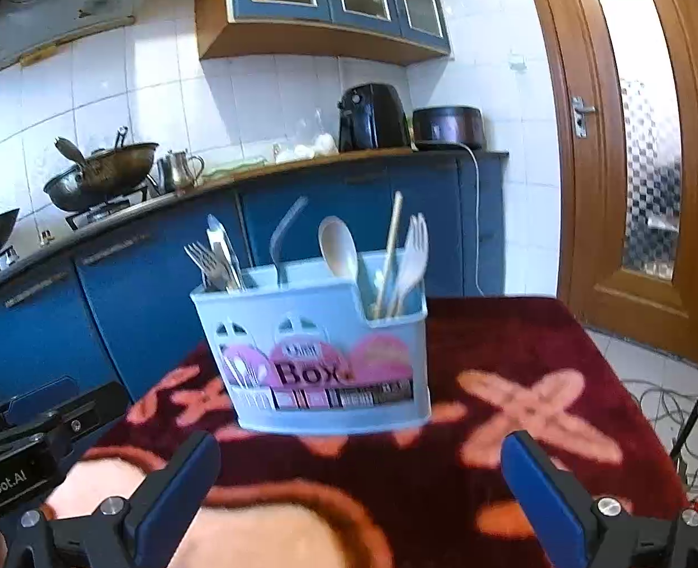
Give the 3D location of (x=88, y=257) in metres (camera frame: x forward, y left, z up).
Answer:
(0.523, 0.499, 0.071)

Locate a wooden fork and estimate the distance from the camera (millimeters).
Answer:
[414, 255], 271 millimeters

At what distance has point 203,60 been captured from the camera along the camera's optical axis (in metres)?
1.00

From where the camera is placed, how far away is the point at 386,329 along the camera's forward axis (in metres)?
0.25

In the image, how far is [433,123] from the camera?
1325 millimetres

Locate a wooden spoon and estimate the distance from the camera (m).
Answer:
[337, 249], 0.286 m

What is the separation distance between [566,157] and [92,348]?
5.546 feet

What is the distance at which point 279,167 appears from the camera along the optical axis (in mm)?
738

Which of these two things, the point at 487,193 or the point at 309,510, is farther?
the point at 487,193

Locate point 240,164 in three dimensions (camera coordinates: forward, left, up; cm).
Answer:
(110.7, 37.2, 42.5)

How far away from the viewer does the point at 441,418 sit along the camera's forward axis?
276mm

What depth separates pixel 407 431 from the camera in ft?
0.87

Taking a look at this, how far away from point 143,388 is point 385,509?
64.8 centimetres

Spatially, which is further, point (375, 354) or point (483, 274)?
point (483, 274)

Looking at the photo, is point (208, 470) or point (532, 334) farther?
point (532, 334)

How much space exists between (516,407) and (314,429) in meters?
0.19

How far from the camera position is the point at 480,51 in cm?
127.1

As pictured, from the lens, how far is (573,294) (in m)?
1.34

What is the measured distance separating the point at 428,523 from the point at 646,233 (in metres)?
1.48

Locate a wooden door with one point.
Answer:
(638, 142)
